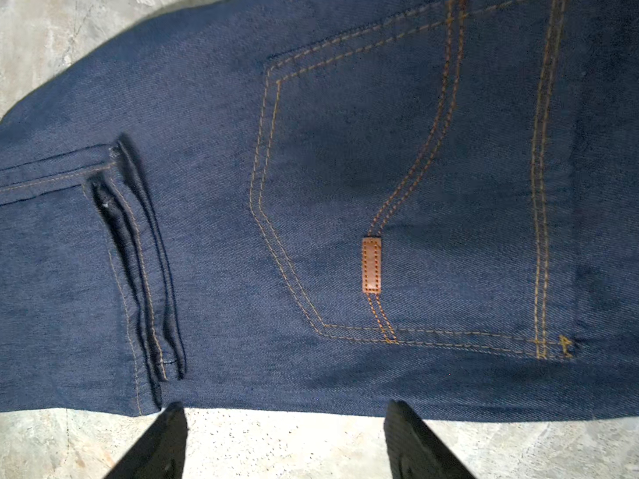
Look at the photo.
Which direction along each gripper axis, and how far, to get the fingertips on the trousers at pixel (327, 201)?
(a) left by 2.6 centimetres, up by 3.7 centimetres, forward by 9.7 centimetres (b) left by 2.6 centimetres, down by 3.7 centimetres, forward by 9.7 centimetres (c) right by 2.6 centimetres, up by 3.7 centimetres, forward by 9.7 centimetres (d) right by 2.6 centimetres, down by 3.7 centimetres, forward by 9.7 centimetres
c
Is my end effector aligned on the orange-brown tag at pixel (371, 243) inside 3 centimetres?
(a) No (b) Yes
a
How far back from the lens is the orange-brown tag at pixel (371, 243)?
(a) 16.2 centimetres (b) 35.2 centimetres (c) 7.4 centimetres (d) 76.6 centimetres
a
